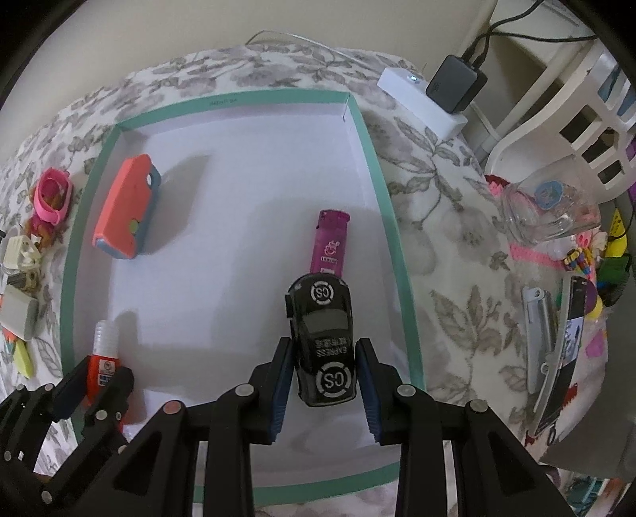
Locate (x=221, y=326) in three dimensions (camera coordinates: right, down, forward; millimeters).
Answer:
(-61, 28, 136)

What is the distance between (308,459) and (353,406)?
45mm

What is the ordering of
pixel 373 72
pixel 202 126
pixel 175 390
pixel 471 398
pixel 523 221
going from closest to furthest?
pixel 175 390 → pixel 471 398 → pixel 202 126 → pixel 523 221 → pixel 373 72

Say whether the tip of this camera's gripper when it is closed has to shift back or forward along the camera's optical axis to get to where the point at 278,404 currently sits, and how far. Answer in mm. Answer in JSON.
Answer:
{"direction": "back", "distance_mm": 51}

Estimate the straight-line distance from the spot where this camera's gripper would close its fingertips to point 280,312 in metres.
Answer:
0.034

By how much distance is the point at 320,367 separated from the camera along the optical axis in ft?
0.358

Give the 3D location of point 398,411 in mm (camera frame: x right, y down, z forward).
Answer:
(25, 43, 70)

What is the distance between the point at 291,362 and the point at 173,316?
84 mm

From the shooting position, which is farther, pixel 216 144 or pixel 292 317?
pixel 216 144

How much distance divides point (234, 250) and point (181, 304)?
0.048 metres

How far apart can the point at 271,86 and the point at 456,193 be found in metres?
0.225

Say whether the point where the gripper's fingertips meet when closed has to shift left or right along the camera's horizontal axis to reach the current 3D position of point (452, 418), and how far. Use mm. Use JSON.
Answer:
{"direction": "right", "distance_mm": 42}

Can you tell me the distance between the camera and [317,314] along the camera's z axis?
114mm

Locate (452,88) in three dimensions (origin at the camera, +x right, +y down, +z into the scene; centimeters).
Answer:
(13.4, -19.9, 16.8)

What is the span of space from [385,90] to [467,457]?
1.116 ft

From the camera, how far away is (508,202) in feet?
0.697

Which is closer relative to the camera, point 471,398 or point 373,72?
point 471,398

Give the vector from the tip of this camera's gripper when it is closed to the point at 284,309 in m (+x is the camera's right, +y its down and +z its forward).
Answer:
(-0.024, -0.019, 0.015)

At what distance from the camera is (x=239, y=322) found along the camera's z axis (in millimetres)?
138

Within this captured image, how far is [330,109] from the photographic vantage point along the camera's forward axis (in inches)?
7.43

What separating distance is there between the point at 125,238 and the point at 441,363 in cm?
22.7

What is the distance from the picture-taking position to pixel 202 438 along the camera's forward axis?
0.063 metres

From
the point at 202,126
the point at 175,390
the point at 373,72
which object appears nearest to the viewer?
the point at 175,390

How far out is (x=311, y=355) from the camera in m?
0.110

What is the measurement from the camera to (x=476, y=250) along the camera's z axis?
0.607 ft

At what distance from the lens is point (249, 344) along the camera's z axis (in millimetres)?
136

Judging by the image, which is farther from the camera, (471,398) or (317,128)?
(317,128)
